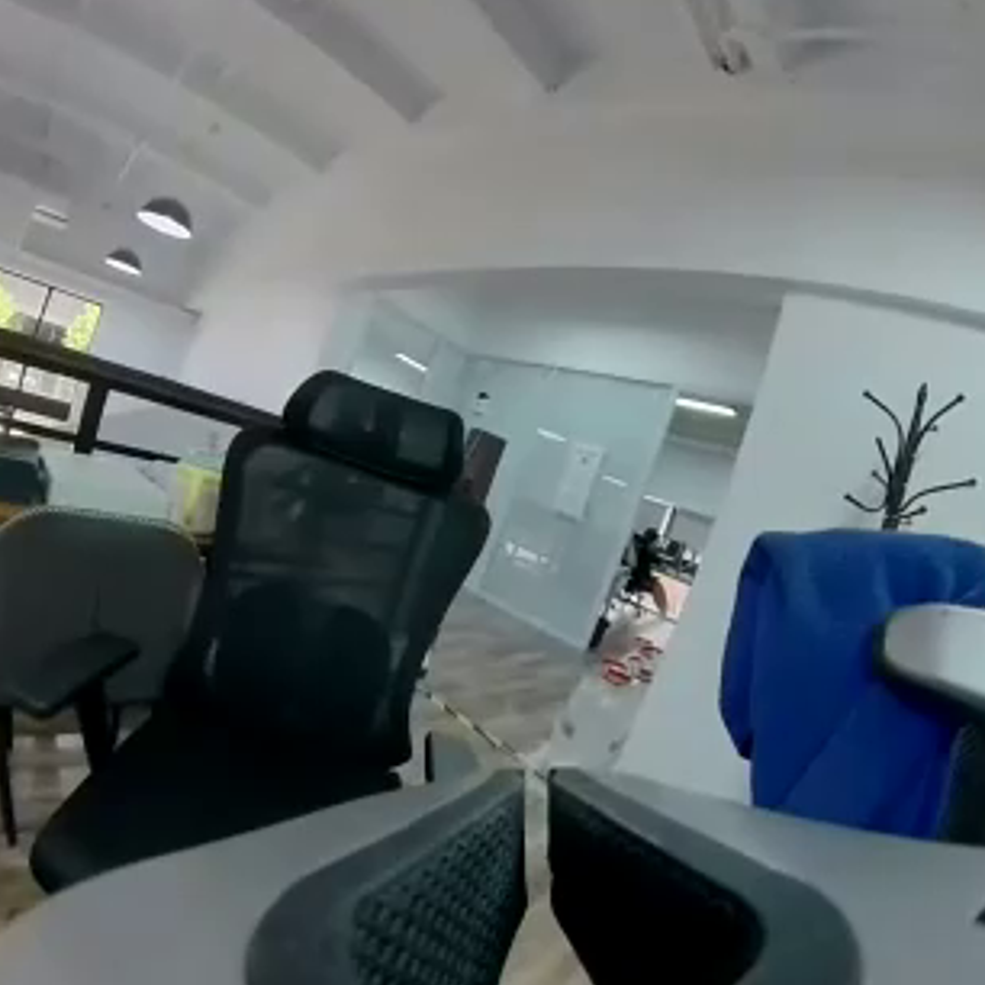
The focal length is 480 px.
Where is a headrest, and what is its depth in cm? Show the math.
Location: (349, 420)
Endpoints: (292, 399), (461, 460)
Apparent span = sqrt((461 - 292)^2 + (460 - 399)^2) = 180 px
Actual span ≈ 34.4 cm
Distance = focal length * actual span / apparent span = 480 * 34.4 / 180 = 91.7 cm
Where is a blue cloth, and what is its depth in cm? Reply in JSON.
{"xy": [848, 751], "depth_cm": 11.9}
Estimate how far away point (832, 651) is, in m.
0.131
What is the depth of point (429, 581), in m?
0.933
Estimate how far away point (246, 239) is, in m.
4.895
